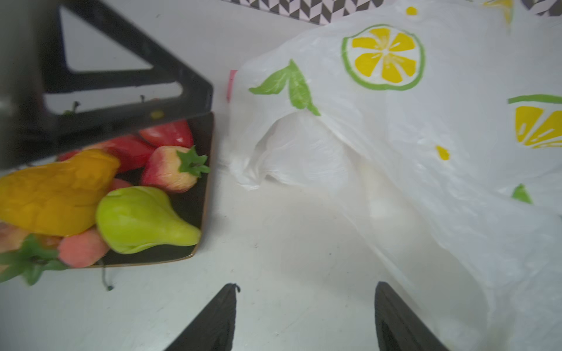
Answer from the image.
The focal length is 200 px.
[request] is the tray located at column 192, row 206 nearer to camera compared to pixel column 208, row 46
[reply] Yes.
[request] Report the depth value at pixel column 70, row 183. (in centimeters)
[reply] That's 17.4 centimeters.
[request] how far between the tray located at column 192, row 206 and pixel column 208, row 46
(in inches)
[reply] Straight line: 12.8 inches.
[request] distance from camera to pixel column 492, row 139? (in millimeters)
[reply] That's 141 millimeters.
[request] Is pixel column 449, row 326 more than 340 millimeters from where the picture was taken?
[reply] No.
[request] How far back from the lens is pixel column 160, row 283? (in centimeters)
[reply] Approximately 22.8 centimeters.
